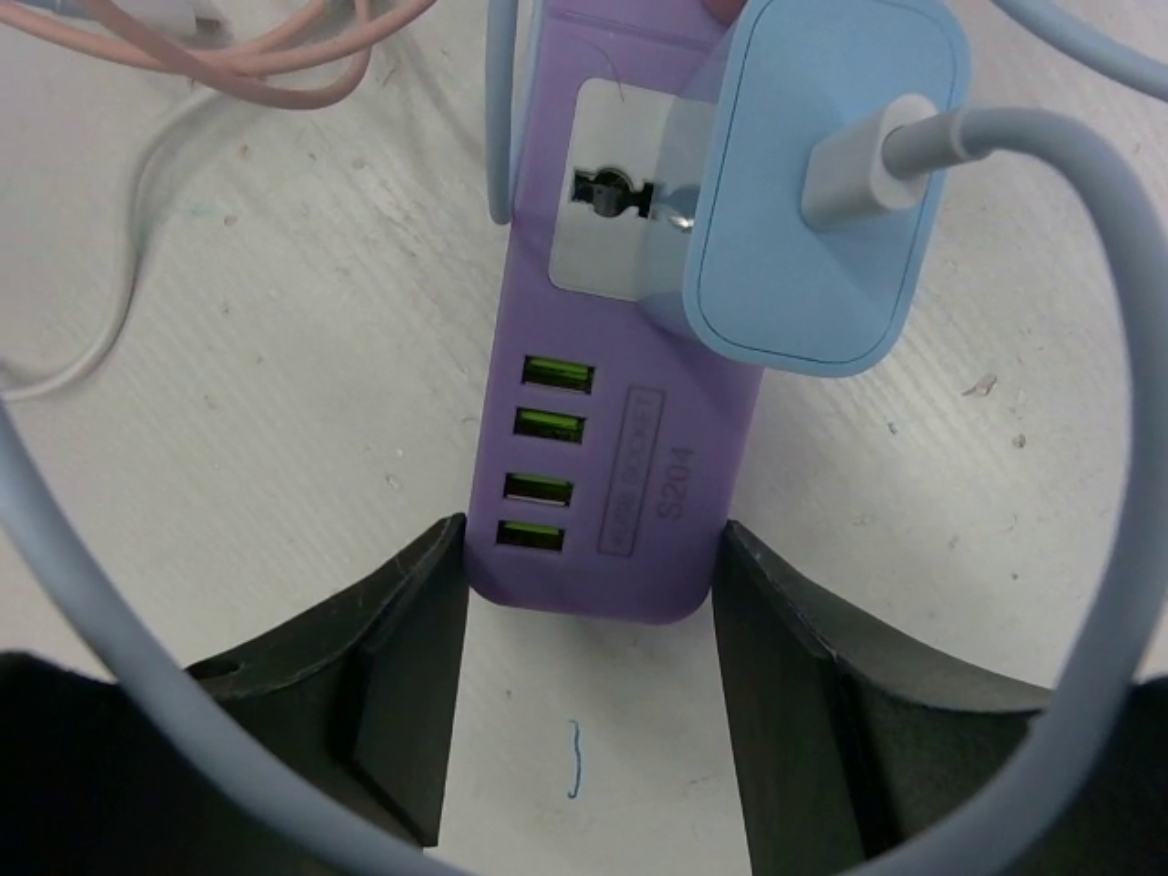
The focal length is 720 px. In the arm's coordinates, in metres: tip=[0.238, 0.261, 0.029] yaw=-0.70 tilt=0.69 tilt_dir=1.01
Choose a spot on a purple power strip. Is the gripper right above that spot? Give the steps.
Purple power strip: at (650, 469)
Spot straight below the gripper: (592, 535)
Offset right in the image ≈ 0.012 m
Offset up in the image ≈ 0.018 m
Image right, in the arm's axes = (cos(yaw), sin(yaw)) = (cos(-0.70), sin(-0.70)) = (0.765, -0.644)
Image up, in the arm's axes = (-sin(yaw), cos(yaw)) = (0.644, 0.765)
Move = offset right × image right + offset up × image up = 0.012 × (0.765, -0.644) + 0.018 × (0.644, 0.765) = (0.021, 0.006) m
New position = tip + move = (0.238, 0.261) + (0.021, 0.006) = (0.259, 0.267) m
Length of the move = √(0.021² + 0.006²) = 0.022 m
Lined up (within 0.02 m)? 0.022 ≥ 0.02, so no
